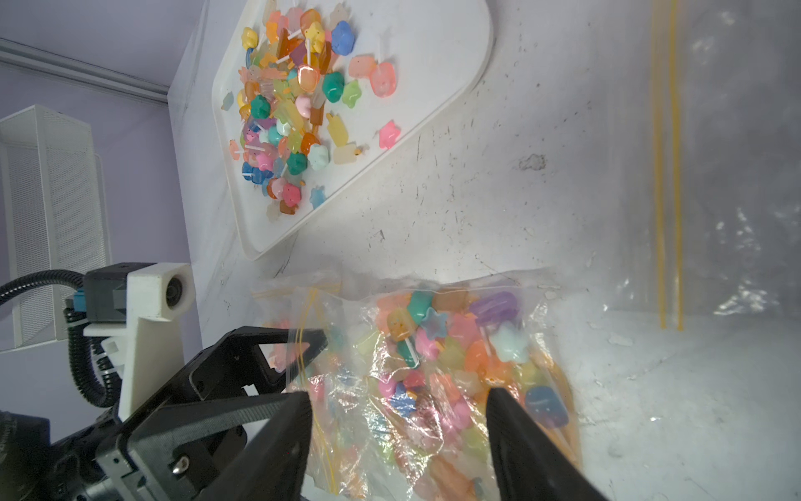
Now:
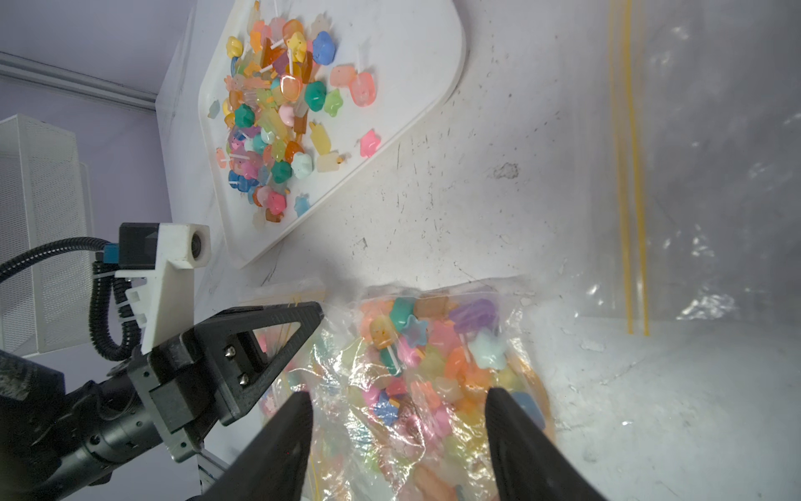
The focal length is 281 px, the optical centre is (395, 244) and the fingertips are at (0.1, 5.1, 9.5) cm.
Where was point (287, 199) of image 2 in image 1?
[302, 191]
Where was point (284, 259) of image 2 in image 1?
[298, 250]
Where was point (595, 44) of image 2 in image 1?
[632, 30]
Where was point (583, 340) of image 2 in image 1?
[610, 335]
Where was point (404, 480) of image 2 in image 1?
[421, 471]
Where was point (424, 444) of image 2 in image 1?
[442, 436]
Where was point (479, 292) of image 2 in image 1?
[501, 286]
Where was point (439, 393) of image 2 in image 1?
[459, 386]
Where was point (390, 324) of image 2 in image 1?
[408, 316]
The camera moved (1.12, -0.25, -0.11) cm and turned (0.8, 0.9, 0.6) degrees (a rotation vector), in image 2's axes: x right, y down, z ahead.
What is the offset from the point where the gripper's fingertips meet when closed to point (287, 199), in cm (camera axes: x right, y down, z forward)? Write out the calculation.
In image 1: (302, 191)
Lens distortion: small
Corrected for the turn = (302, 191) rotated by (-0.8, -0.9, -0.6) degrees = (297, 196)
Shift in x = 297 - 287 = 10 px
Pixels from centre = 297 - 395 = -98 px
Depth = (focal length · move right - pixels from centre · move ahead) / shift = (281 · 1.12 - (-98) · (-0.11)) / 10 = (314.72 - 10.78) / 10 = 303.94 / 10 = 30.4 cm
Right of the camera ≈ -11.7 cm
Down from the camera ≈ -4.6 cm
From the fingertips = (right, down, depth) - fingertips = (-11.7, -4.6, 30.4) - (0.1, 5.1, 9.5) = (-11.8, -9.7, 20.9) cm
Between the fingers? no
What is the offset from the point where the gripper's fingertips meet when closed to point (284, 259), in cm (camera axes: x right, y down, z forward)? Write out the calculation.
In image 1: (298, 250)
Lens distortion: small
Corrected for the turn = (298, 250) rotated by (-0.8, -0.9, -0.6) degrees = (293, 255)
Shift in x = 293 - 284 = 9 px, too small to triangulate
Estimated depth ≈ 32.8 cm
Right of the camera ≈ -12.9 cm
Down from the camera ≈ 1.5 cm
From the fingertips = (right, down, depth) - fingertips = (-12.9, 1.5, 32.8) - (0.1, 5.1, 9.5) = (-13.0, -3.6, 23.3) cm
Between the fingers? no
